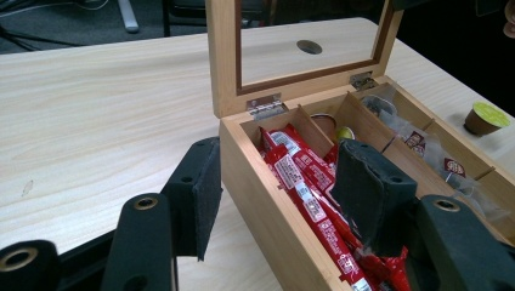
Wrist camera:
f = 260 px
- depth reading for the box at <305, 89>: 10.5 inches
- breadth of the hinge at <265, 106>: 0.8 inches
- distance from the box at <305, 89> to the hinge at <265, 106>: 1.9 inches
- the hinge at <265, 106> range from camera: 9.7 inches
